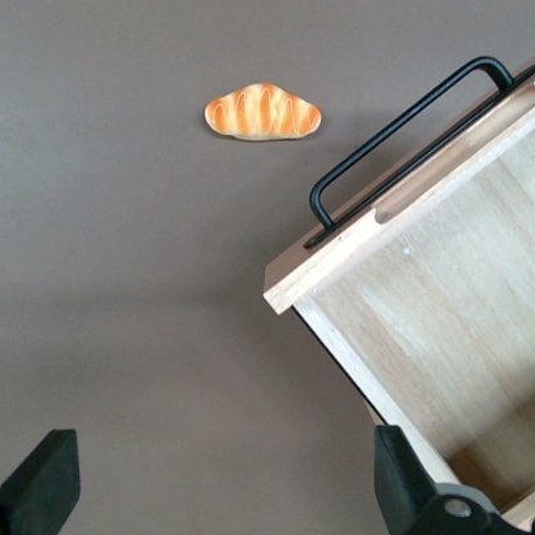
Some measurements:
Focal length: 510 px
With respect to the fingers, the thin black U-shaped handle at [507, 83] is located on the right.
From the viewpoint of this photo, the thin black U-shaped handle is 35 centimeters away.
For the jaws to point directly at the thin black U-shaped handle, the camera frame direction is up.
